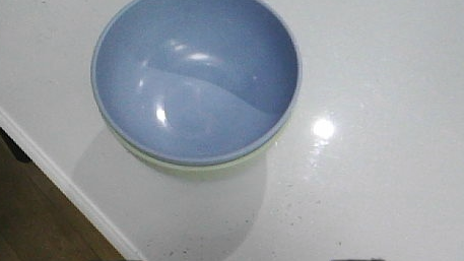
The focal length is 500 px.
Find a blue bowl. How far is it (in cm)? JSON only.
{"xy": [195, 68], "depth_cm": 37.9}
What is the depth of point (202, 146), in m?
0.355
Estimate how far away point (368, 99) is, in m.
0.401
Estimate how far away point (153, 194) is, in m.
0.356
